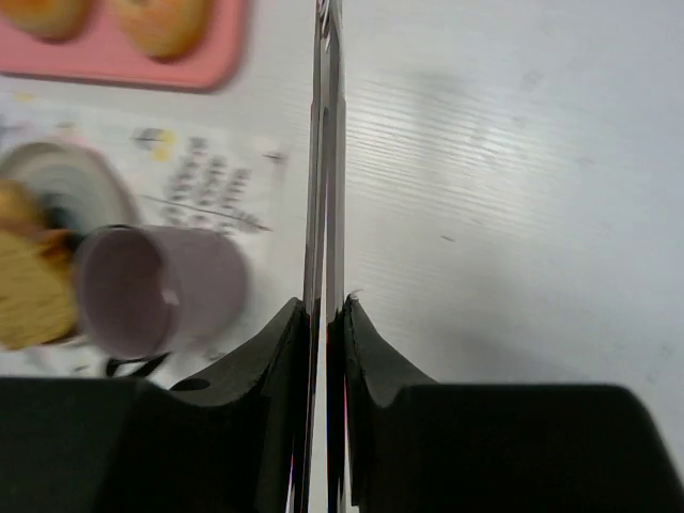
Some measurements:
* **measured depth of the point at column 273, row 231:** 319 mm
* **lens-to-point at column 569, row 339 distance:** 258 mm
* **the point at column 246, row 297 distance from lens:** 331 mm
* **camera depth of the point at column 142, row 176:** 354 mm
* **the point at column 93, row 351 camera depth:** 392 mm
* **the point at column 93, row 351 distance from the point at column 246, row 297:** 179 mm
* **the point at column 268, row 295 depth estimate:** 325 mm
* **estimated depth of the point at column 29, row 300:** 342 mm
